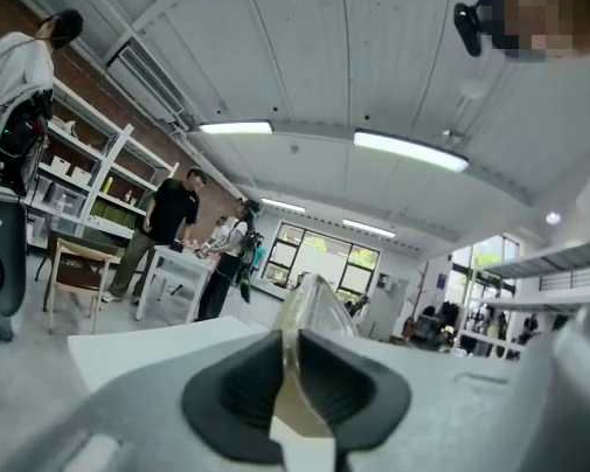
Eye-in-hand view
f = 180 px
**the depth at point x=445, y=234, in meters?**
The camera is 3.209 m from point x=445, y=234.

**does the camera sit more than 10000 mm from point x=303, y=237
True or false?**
false

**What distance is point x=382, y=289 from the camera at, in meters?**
4.610 m, roughly.

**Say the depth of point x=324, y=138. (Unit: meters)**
It's 2.034 m away.

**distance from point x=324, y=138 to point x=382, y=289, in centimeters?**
428.1 cm or so.

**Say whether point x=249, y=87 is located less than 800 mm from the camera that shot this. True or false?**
false

